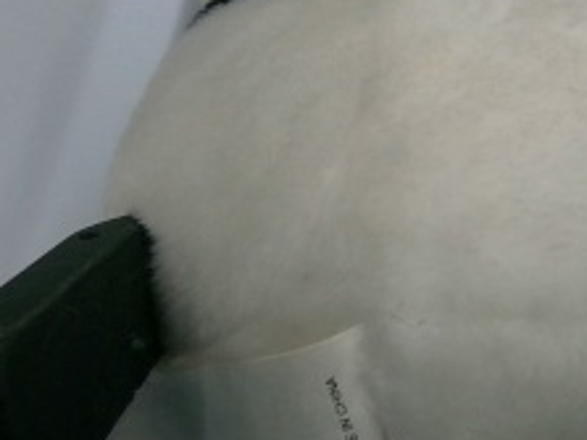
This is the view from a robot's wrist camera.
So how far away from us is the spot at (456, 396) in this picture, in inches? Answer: Close to 2.9 in.
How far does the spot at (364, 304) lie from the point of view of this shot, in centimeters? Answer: Estimated at 7.5 cm.
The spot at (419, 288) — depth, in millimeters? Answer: Around 73 mm.
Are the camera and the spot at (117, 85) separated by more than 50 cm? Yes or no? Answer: No
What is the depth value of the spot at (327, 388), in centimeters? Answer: 7.7 cm, roughly.
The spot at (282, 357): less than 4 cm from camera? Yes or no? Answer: No
